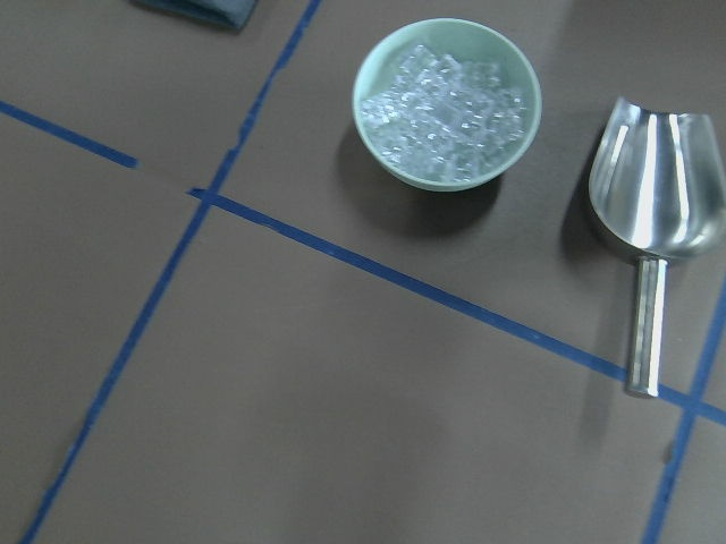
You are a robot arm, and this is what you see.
Query: How far is pixel [109, 228] from me, looking through this camera?
Result: approximately 433 mm
Query: Please verify whether the lens is less than 200 mm from pixel [96, 502]. Return a boolean.
Result: false
Query: Tell me the distance between pixel [109, 228] and pixel [669, 56].
Result: approximately 488 mm
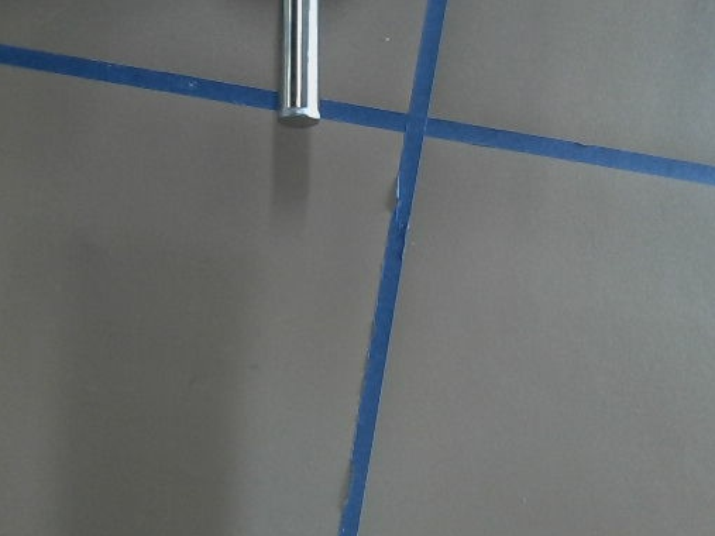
Query: How far is pixel [416, 450] from me, looking through this camera?
Result: approximately 342 mm
Query: Please verify whether the lens is less than 200 mm from pixel [501, 337]. Return a boolean.
Result: false
Query: Tell me the distance between pixel [358, 452] and pixel [217, 478].
Result: approximately 73 mm
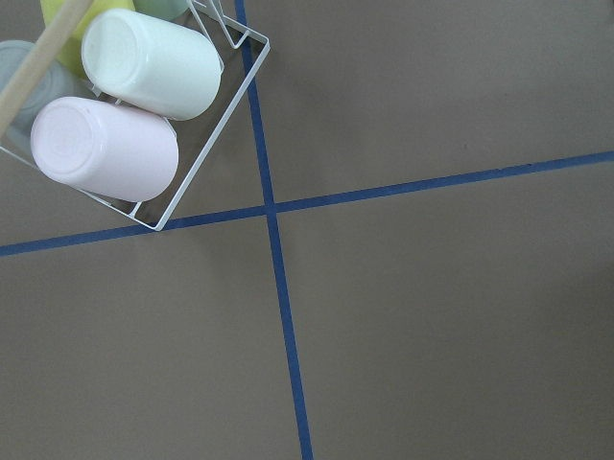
Query: How far is pixel [59, 394] from me, looking through this camera?
Result: approximately 420 mm
Query: Please verify whether the lens is less than 210 mm from pixel [57, 432]. Return a boolean.
Result: false
Query: Tell me the distance between pixel [57, 432] and pixel [59, 394].
Result: approximately 35 mm
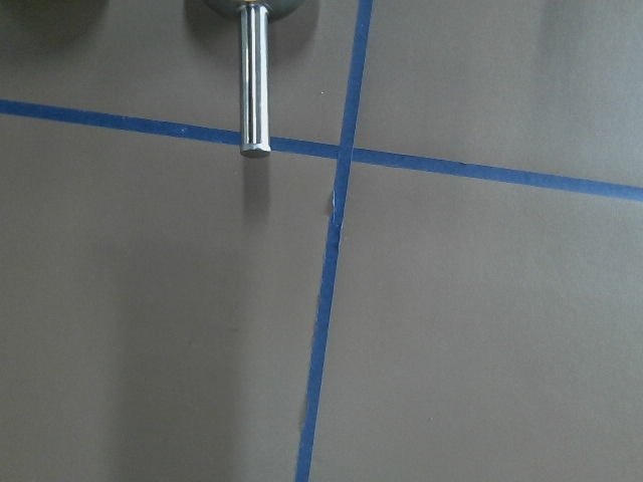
Query: How far is pixel [476, 147] from me, looking through this camera?
Result: approximately 340 mm
Query: Please verify whether the lens is less than 200 mm from pixel [152, 105]. Return a boolean.
Result: false
Query: Tell me the distance between pixel [152, 105] and pixel [202, 77].
Result: approximately 41 mm
